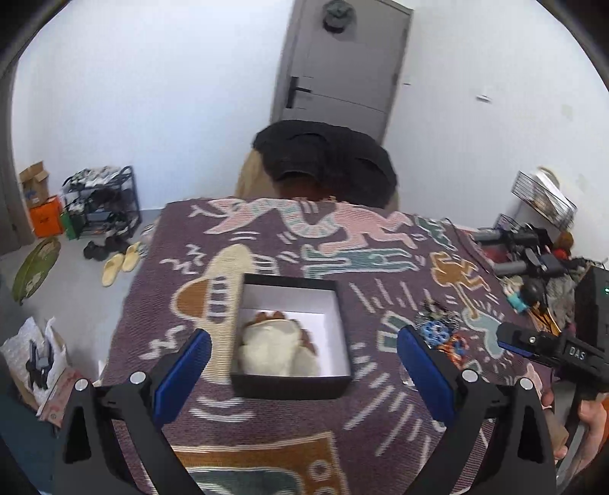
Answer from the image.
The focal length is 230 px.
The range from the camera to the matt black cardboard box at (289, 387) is 17.6 centimeters.
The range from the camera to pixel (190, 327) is 24.2 centimeters.
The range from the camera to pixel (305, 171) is 60.4 centimeters.
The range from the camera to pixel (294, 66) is 115.1 centimeters.
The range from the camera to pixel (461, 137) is 92.1 centimeters.
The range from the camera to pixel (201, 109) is 121.5 centimeters.
